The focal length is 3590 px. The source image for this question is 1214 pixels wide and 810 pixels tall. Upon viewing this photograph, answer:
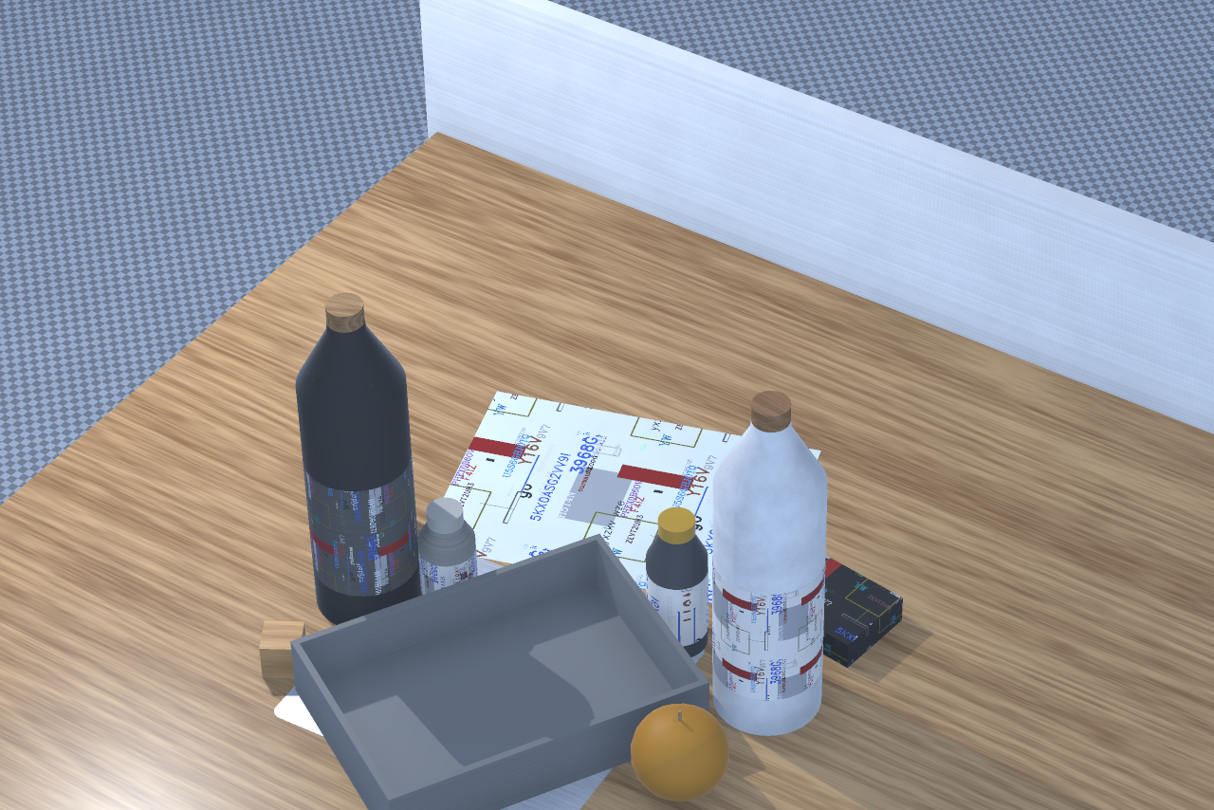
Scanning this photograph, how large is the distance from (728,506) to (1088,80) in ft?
6.555

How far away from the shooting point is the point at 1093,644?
2.934 m

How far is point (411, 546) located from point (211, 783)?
259mm

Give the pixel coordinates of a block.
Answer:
[279,647]

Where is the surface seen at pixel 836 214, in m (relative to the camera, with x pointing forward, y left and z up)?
(3.243, -0.207, 0.172)

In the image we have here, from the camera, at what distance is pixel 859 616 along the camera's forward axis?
2.925 m

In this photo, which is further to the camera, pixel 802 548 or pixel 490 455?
pixel 490 455

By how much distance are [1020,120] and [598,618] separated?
173.1 cm

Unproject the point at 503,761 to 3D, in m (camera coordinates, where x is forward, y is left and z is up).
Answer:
(2.774, 0.080, -0.275)

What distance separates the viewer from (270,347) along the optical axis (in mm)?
3244

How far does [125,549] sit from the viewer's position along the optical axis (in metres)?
3.043

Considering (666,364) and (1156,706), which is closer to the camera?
(1156,706)

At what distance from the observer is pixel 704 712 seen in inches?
109.92

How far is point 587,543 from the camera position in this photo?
2.956 m

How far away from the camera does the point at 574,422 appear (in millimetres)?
3157

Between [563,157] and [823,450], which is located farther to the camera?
[563,157]

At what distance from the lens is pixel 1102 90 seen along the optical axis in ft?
14.990

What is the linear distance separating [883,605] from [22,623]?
713 mm
